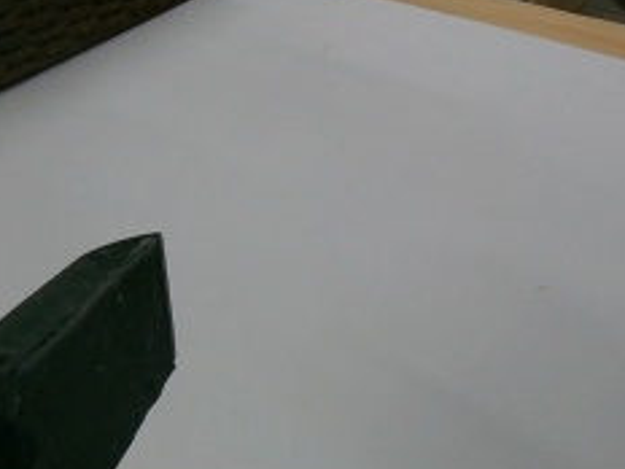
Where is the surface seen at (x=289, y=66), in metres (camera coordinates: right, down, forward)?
(-0.016, -0.123, 0.429)

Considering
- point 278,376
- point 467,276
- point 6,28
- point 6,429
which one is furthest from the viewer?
point 6,28

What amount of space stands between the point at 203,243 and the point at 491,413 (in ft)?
0.538

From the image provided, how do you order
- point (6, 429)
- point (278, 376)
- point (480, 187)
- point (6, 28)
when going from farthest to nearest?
point (6, 28)
point (480, 187)
point (278, 376)
point (6, 429)

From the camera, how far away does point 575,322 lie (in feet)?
0.790

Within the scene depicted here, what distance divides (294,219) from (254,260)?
0.108 ft

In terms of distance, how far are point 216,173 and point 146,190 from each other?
4.0cm

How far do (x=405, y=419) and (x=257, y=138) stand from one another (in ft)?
0.676

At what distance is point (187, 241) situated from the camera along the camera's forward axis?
30.9 centimetres

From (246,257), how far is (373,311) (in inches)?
2.86

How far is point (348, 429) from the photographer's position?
0.222m

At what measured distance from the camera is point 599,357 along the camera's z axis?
228 mm

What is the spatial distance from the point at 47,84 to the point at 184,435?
321 mm

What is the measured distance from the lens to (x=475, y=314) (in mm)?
252

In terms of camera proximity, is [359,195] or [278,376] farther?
[359,195]

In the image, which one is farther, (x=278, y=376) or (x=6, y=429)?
(x=278, y=376)

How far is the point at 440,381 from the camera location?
0.231m

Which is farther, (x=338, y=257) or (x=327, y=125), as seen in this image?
(x=327, y=125)

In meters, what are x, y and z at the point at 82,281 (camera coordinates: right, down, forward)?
(-0.031, 0.006, 0.082)

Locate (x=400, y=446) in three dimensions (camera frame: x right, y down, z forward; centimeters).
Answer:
(3.2, 7.8, 21.5)

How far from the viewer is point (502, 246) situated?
0.910 ft

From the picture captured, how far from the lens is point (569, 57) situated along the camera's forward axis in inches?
15.40

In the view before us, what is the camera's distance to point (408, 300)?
0.262m
